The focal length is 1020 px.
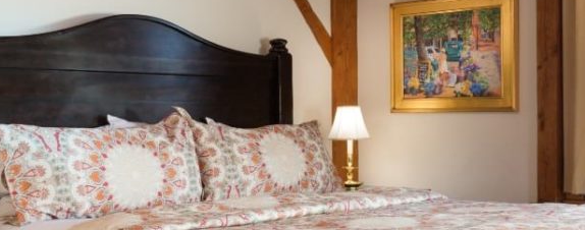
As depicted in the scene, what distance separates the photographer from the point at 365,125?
18.8 ft

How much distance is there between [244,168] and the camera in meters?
4.38

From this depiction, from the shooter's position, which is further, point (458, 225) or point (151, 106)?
point (151, 106)

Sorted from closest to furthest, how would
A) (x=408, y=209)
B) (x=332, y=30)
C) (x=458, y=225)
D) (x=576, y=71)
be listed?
1. (x=458, y=225)
2. (x=408, y=209)
3. (x=576, y=71)
4. (x=332, y=30)

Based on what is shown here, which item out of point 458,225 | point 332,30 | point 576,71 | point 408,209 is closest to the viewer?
point 458,225

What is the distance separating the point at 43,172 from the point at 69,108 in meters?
0.70

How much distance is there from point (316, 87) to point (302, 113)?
0.20 meters

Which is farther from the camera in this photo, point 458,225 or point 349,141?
point 349,141

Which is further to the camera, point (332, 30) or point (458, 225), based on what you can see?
point (332, 30)

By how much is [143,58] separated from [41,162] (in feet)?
3.47

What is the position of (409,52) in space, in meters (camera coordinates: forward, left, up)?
(5.52, -0.63, 0.34)

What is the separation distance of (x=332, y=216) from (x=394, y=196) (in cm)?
63

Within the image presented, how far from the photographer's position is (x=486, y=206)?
402cm

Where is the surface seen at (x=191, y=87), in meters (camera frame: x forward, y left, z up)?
(4.85, 0.48, 0.13)

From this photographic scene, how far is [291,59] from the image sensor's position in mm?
5418

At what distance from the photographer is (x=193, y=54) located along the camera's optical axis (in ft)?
16.0

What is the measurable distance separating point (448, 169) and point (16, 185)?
254cm

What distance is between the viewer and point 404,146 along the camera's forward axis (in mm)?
5573

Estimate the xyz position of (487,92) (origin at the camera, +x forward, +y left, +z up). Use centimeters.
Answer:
(520, -99, 12)

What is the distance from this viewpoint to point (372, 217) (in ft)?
11.8

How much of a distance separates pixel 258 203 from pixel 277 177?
0.71 m

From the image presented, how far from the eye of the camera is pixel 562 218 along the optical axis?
3.41m

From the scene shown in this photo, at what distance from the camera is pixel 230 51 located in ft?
16.6
